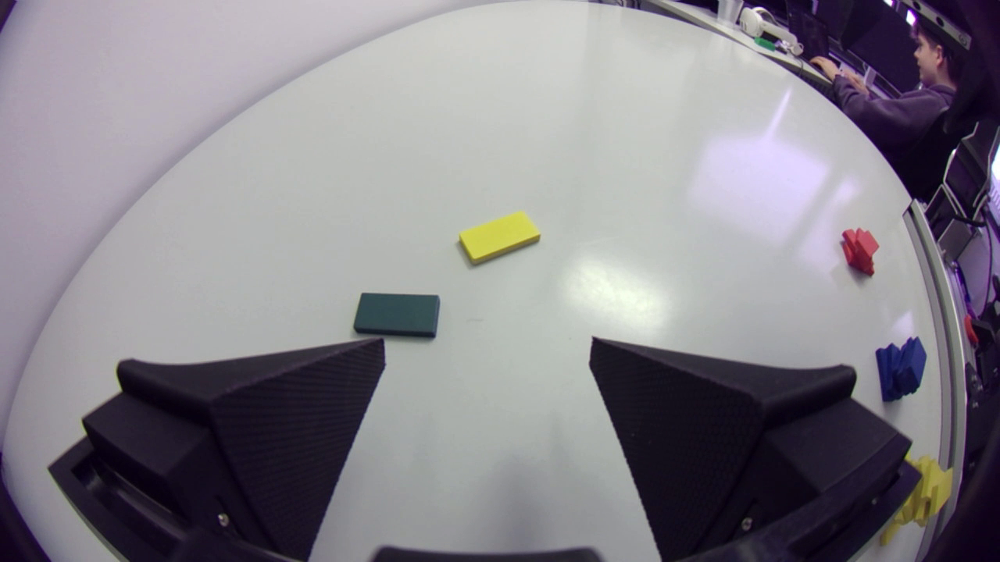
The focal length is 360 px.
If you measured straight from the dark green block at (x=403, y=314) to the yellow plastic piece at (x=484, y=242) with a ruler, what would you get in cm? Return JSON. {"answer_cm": 6.0}
